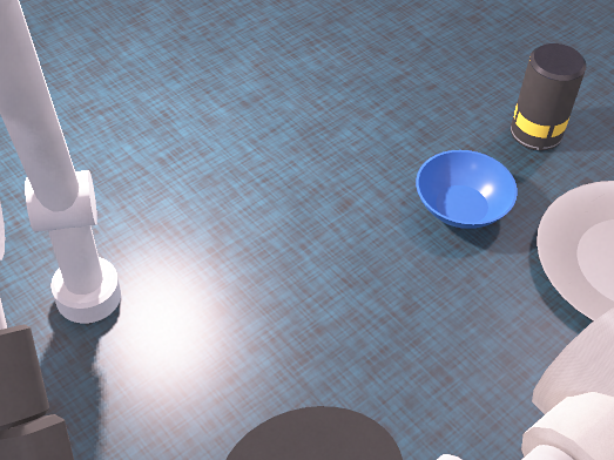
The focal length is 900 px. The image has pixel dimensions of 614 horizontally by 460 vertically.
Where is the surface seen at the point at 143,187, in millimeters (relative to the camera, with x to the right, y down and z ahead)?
(-195, -51, 1077)

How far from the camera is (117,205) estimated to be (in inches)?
41.60

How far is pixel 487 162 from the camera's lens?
3.521 feet

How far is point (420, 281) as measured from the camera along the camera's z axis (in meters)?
0.997

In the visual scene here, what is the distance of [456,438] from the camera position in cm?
87.5

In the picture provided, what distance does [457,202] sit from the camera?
1.068 m

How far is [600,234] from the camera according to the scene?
1042 millimetres

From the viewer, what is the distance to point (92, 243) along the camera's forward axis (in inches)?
35.13

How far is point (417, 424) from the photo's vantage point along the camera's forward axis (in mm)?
884

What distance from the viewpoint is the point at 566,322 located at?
0.967 meters

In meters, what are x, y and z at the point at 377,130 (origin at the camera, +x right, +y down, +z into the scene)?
(0.090, -0.126, 1.148)
